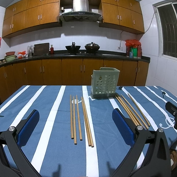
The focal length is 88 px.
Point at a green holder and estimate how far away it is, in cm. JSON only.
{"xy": [105, 83], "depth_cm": 40.3}
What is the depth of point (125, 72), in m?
1.577
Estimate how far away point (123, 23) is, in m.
1.362
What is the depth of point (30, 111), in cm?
32.3
